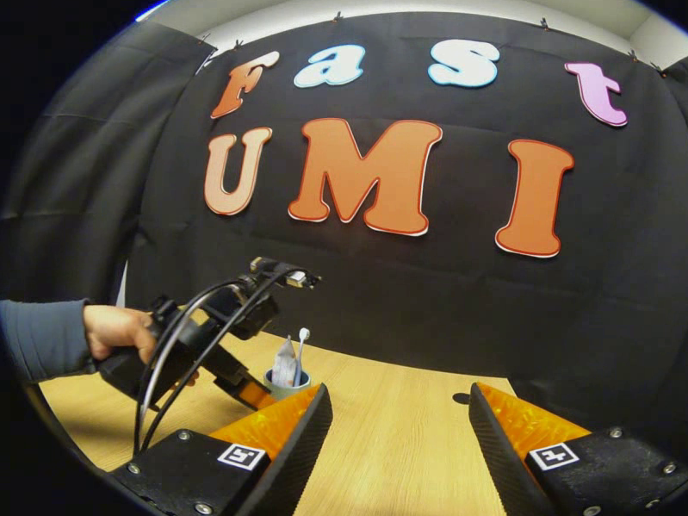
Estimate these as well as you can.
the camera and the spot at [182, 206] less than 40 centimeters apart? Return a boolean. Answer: False
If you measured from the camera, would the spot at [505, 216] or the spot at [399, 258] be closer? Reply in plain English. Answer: The spot at [505, 216] is closer.
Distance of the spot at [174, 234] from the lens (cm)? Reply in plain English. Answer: Roughly 84.5 centimeters from the viewpoint.
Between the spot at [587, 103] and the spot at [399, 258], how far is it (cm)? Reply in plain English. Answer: 67.2 centimeters
